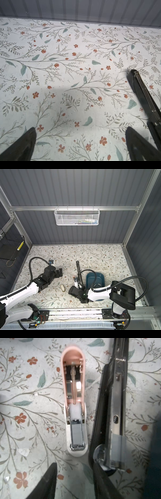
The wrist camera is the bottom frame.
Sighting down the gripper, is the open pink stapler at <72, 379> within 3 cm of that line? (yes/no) No.
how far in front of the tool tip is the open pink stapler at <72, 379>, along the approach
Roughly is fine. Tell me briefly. 4 cm along the approach axis.
